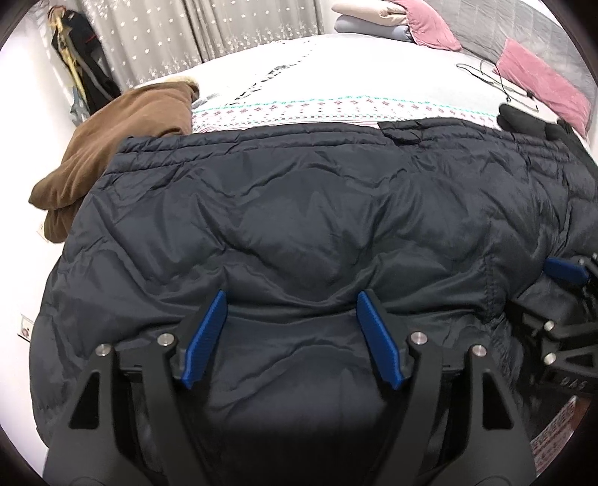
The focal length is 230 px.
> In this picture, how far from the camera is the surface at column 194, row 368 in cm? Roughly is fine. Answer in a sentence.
I'd say 6 cm.
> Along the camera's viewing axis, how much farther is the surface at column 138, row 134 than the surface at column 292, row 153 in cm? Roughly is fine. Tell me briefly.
by 4 cm
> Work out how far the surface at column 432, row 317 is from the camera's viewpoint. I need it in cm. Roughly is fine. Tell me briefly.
About 11 cm from the camera.
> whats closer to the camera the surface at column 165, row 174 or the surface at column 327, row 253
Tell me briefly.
Looks like the surface at column 327, row 253.
